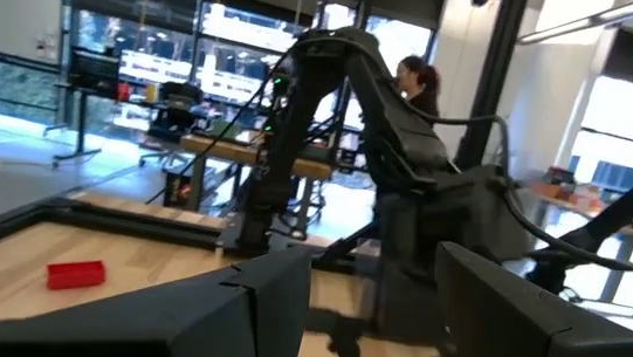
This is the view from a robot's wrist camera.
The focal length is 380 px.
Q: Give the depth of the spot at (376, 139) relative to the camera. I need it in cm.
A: 37.1 centimeters
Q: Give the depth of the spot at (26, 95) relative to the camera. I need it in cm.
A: 408.2 centimeters
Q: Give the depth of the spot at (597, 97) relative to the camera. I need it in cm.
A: 408.4 centimeters
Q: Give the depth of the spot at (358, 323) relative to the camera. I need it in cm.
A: 32.5 centimeters
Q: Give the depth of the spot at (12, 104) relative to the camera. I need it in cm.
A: 408.7 centimeters
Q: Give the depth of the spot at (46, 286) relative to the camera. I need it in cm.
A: 49.7 centimeters
